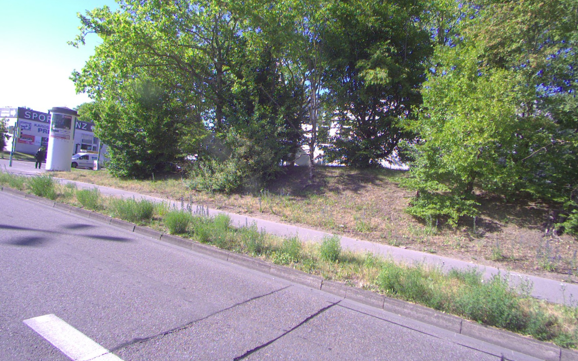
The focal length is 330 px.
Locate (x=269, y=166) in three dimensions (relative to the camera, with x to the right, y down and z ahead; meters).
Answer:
(-0.90, -0.63, 14.88)

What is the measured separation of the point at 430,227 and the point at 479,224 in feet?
4.78

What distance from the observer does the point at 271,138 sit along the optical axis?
620 inches

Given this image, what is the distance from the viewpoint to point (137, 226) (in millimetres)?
7828

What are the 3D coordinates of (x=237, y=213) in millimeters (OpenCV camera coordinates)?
(-1871, 1144, 11706)

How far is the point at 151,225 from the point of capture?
7946mm

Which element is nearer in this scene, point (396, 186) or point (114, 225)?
point (114, 225)

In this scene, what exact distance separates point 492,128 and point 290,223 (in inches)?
245

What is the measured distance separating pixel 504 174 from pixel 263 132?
366 inches

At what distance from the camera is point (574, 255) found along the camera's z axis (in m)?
7.19

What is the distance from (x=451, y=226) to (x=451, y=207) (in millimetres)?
642

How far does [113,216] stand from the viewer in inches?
336

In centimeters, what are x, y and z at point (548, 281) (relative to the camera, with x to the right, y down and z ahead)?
(537, 201, 669)

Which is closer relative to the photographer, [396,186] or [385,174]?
[396,186]

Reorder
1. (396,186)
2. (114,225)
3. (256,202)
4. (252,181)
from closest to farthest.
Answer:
1. (114,225)
2. (256,202)
3. (396,186)
4. (252,181)

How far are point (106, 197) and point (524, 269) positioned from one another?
12.2m

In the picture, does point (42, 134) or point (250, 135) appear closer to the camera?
point (250, 135)

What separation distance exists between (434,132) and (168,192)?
428 inches

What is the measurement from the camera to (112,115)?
17215 mm

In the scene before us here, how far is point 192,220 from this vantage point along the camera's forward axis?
28.1 feet

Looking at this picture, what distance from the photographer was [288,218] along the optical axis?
10.9m

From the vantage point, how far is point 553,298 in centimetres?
553

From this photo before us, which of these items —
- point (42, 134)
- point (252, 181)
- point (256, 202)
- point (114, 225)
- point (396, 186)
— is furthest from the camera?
point (42, 134)
